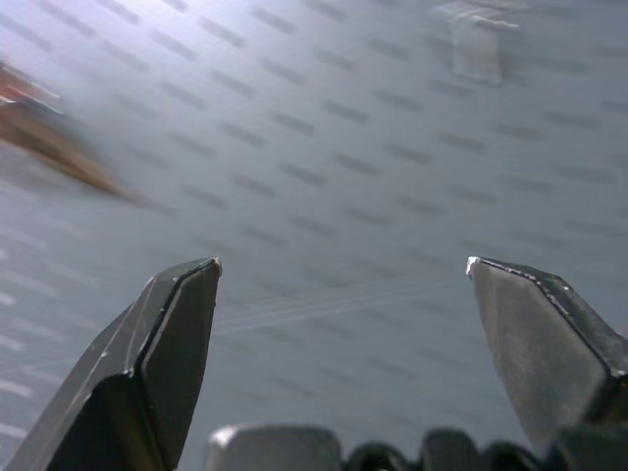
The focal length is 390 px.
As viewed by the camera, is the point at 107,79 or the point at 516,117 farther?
the point at 107,79

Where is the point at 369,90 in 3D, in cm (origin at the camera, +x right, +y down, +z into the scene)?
(2.9, -7.6, 19.9)

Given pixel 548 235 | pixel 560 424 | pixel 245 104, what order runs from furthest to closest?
pixel 245 104 → pixel 548 235 → pixel 560 424

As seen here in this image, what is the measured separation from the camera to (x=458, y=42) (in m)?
0.19

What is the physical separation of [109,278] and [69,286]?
0.03m

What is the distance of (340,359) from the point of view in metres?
0.19

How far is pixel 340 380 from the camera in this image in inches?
7.54

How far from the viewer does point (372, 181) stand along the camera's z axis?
0.646 feet

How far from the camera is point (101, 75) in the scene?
0.709ft

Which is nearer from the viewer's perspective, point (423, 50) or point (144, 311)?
point (144, 311)

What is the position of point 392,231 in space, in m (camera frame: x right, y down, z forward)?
(0.038, -0.003, 0.190)

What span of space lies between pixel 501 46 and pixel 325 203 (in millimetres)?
116

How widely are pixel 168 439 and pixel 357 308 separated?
0.13 m

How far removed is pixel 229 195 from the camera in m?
0.21

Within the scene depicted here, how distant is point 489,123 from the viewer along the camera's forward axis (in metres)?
0.19

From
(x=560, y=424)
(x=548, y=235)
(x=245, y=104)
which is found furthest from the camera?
(x=245, y=104)

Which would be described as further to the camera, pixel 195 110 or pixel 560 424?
pixel 195 110

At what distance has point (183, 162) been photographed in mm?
211

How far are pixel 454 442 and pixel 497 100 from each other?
178 mm

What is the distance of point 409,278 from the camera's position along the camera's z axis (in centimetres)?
18.7

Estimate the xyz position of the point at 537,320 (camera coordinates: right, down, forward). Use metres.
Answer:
(0.044, 0.017, 0.076)

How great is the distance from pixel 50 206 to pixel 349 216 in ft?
0.56

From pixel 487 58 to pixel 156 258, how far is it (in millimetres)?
200
